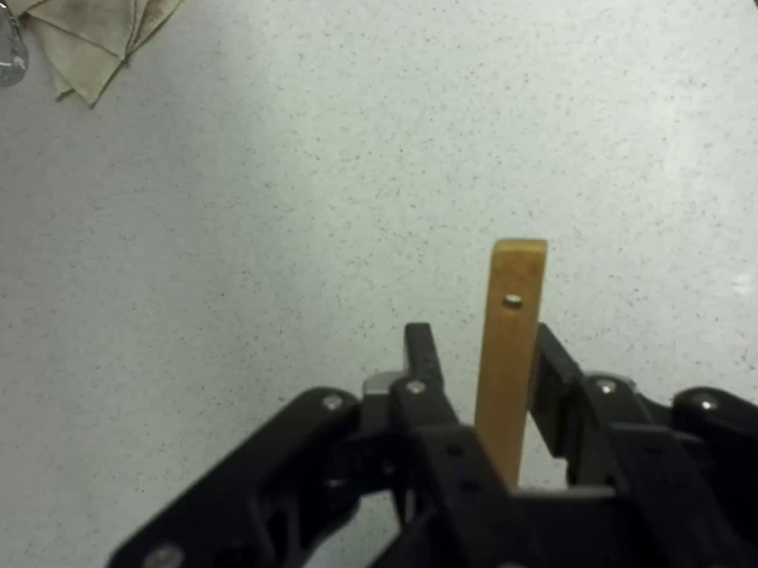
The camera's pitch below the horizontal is 72°.
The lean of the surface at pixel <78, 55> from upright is 88°.
